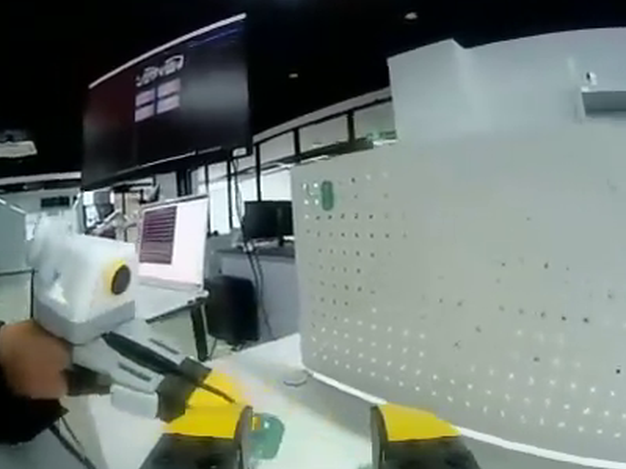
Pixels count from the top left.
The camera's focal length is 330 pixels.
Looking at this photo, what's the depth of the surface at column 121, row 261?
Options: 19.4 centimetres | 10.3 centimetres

19.4 centimetres

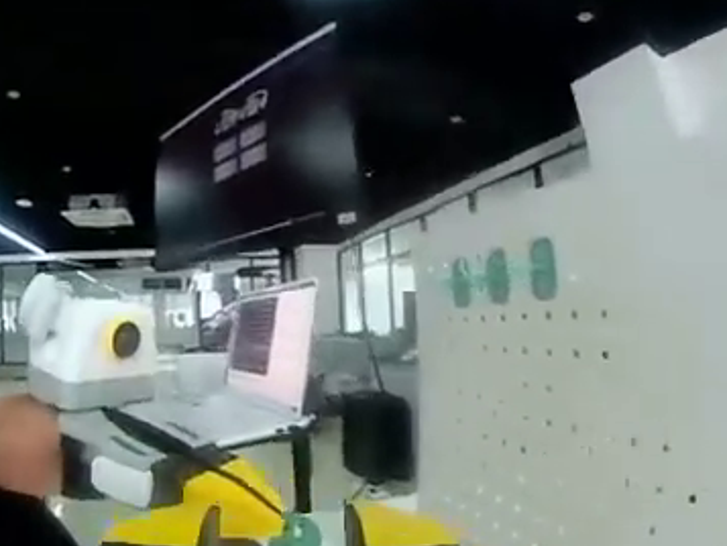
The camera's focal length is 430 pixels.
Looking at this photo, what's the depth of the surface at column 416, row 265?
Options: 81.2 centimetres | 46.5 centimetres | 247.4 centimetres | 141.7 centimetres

46.5 centimetres

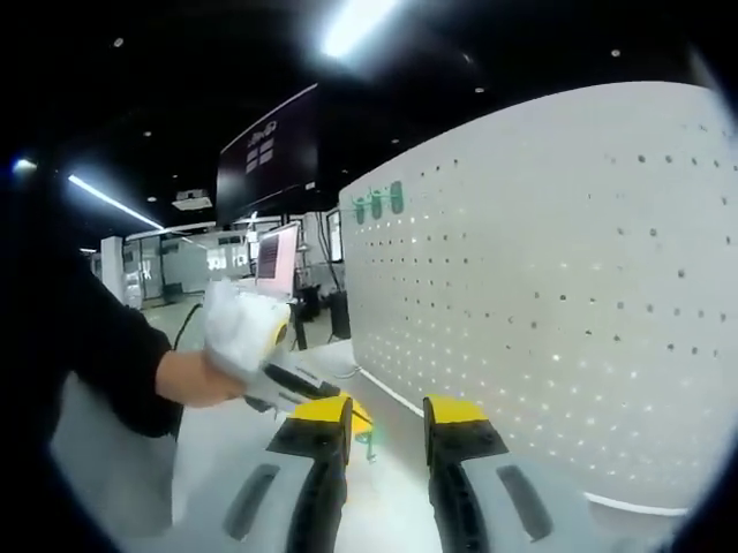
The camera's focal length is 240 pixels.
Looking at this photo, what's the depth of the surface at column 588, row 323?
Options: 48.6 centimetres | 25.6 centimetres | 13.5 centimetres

13.5 centimetres

